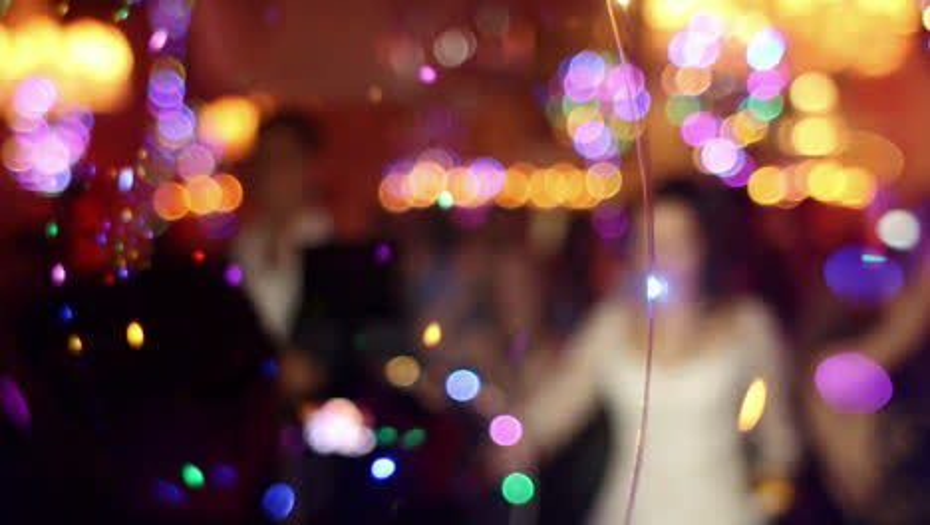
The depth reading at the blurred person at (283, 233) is 4.85 meters.
